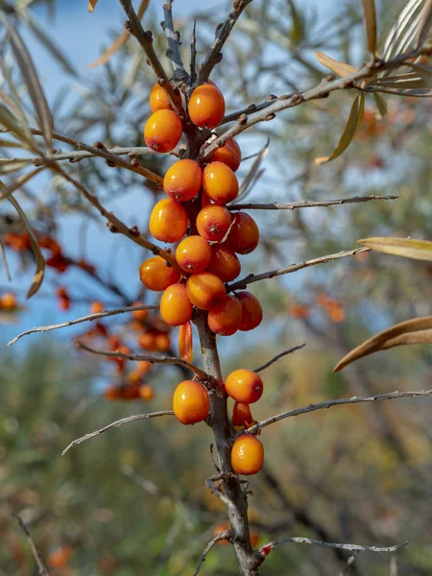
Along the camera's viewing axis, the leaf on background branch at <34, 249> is 16.7 cm out.
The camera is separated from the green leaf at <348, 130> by 17.5 cm.
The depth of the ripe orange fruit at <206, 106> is 15.9 cm.
